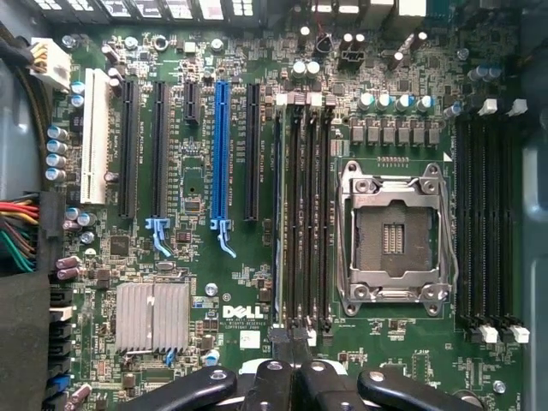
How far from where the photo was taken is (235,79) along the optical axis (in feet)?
0.76

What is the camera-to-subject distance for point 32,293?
184mm

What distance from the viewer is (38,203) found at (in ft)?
0.67

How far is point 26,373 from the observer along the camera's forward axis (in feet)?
0.59

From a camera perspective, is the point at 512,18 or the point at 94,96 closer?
the point at 94,96

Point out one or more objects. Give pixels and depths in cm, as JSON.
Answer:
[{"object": "processor socket", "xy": [396, 233], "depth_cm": 22.9}]

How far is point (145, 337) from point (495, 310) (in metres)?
0.23

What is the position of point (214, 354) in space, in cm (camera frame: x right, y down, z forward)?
(-3.9, 9.7, 22.4)

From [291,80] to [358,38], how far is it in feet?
0.17

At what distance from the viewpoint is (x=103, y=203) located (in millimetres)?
222

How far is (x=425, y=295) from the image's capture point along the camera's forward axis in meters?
0.22

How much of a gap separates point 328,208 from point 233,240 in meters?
0.07

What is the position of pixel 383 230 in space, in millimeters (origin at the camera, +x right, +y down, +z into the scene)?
(74, 14, 228)

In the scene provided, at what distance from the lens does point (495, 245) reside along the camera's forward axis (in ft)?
0.75

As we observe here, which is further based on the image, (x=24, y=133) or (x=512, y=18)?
(x=512, y=18)

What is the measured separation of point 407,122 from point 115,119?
20.1 centimetres

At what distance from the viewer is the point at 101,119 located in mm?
222
